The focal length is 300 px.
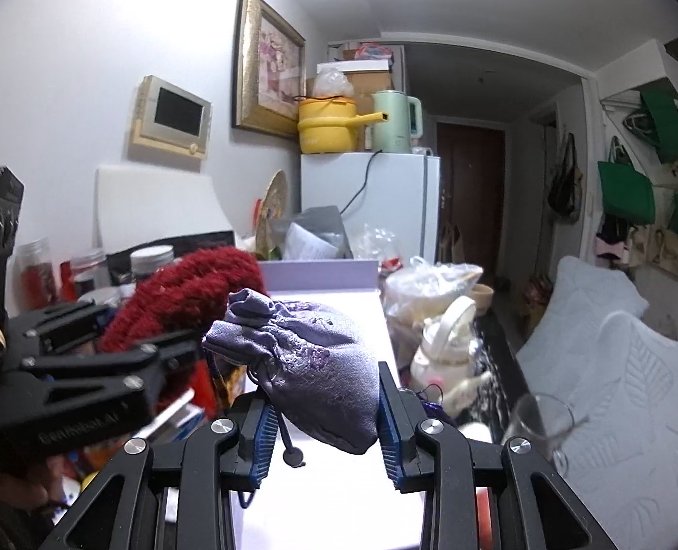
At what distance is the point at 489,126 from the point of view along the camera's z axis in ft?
10.29

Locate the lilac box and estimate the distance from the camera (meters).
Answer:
(334, 498), 0.286 meters

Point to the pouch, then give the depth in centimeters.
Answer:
[309, 371], 8.9 centimeters

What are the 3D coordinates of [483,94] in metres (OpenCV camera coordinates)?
(1.365, -1.716, 2.208)

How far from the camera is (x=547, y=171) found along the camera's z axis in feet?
7.68

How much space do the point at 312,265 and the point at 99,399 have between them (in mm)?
460

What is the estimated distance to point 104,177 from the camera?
395 millimetres

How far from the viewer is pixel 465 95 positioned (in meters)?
2.38

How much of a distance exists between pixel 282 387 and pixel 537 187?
3.42 metres

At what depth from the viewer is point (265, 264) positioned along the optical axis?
1.684 ft

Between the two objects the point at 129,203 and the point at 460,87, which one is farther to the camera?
the point at 460,87

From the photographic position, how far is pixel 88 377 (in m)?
0.08

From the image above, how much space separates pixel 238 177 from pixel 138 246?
48.7 cm

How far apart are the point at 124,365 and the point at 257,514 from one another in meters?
0.29

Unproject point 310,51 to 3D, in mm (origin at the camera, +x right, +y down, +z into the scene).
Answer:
(-124, -1084, 1147)

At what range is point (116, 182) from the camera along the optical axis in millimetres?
424

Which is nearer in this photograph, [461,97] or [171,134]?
[171,134]

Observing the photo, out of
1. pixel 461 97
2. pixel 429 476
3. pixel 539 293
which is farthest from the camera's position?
pixel 461 97

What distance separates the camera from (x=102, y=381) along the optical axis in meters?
0.08
